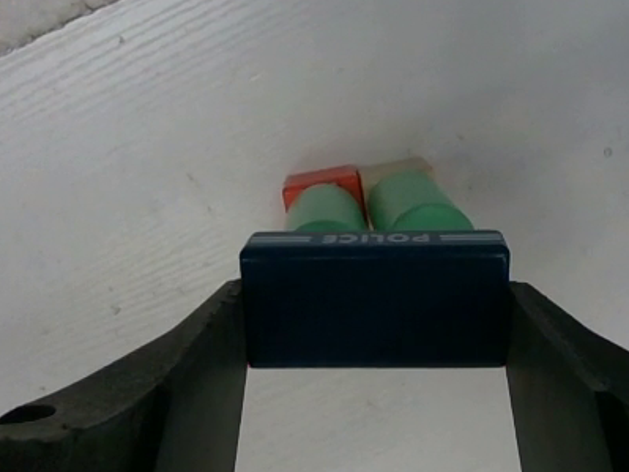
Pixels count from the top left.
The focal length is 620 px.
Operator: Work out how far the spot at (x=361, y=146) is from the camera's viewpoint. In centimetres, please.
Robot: Roughly 26 cm.
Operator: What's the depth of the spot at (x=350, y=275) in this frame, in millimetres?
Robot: Its depth is about 136 mm.
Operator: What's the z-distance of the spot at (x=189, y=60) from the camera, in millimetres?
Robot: I'd estimate 255 mm.
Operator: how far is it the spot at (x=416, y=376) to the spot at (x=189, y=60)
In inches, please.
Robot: My estimate is 7 in.
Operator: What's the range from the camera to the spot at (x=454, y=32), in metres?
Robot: Its depth is about 0.25 m.
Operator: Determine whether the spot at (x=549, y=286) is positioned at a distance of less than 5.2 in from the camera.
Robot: no
